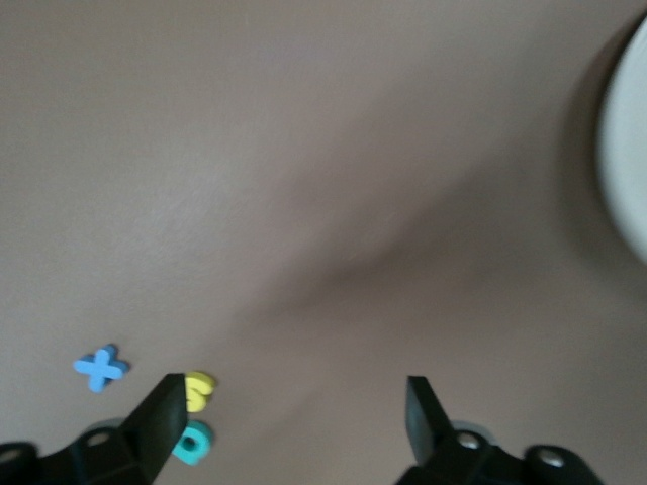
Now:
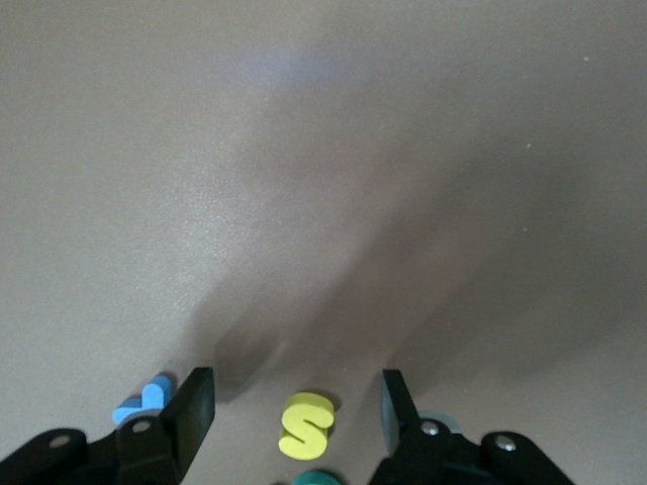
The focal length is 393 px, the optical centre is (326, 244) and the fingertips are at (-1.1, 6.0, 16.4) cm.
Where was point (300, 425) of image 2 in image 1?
[189, 391]
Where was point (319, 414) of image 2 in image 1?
[203, 386]
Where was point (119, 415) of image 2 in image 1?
[81, 367]
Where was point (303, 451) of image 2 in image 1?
[190, 406]
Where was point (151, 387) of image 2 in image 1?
[102, 352]
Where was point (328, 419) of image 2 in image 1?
[208, 390]
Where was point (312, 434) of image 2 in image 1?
[195, 397]
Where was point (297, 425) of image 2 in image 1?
[188, 391]
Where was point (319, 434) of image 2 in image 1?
[200, 398]
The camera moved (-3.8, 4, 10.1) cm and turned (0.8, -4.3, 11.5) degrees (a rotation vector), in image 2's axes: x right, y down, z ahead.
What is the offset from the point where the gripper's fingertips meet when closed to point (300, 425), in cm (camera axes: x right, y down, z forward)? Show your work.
Match in image 1: (189, 391)
Lens distortion: small
Corrected for the turn = (189, 391) rotated by (-0.8, 4.3, -11.5) degrees = (252, 415)
Disparity in x = 252 - 300 = -48 px
Pixels from centre = 252 - 326 = -74 px
Depth = (focal length · move right - pixels from centre · move ahead) / disparity = (393 · (-3.8) - (-74) · 10.1) / (-48) = (-1493.4 - (-747.4)) / (-48) = -746 / (-48) = 15.5 cm
Right of the camera = (x - centre x) · depth / focal length = (300 - 326) · 15.5 / 393 = -1.0 cm
Down from the camera = (y - centre y) · depth / focal length = (425 - 244) · 15.5 / 393 = 7.1 cm
From the fingertips = (right, down, depth) - fingertips = (-1.0, 7.1, 15.5) - (-1.1, 6.0, 16.4) = (0.1, 1.1, -0.9) cm
If I closed now, would that point be between the fingertips? maybe
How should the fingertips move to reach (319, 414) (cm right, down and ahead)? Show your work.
Match in image 1: (203, 386)
Lens distortion: small
Corrected for the turn = (203, 386) rotated by (-0.8, 4.3, -11.5) degrees = (265, 408)
Disparity in x = 265 - 319 = -54 px
Pixels from centre = 265 - 326 = -61 px
Depth = (focal length · move right - pixels from centre · move ahead) / disparity = (393 · (-3.8) - (-61) · 10.1) / (-54) = (-1493.4 - (-616.1)) / (-54) = -877.3 / (-54) = 16.2 cm
Right of the camera = (x - centre x) · depth / focal length = (319 - 326) · 16.2 / 393 = -0.3 cm
Down from the camera = (y - centre y) · depth / focal length = (414 - 244) · 16.2 / 393 = 7.0 cm
From the fingertips = (right, down, depth) - fingertips = (-0.3, 7.0, 16.2) - (-1.1, 6.0, 16.4) = (0.8, 1.0, -0.2) cm
If I closed now, would that point be between the fingertips? maybe
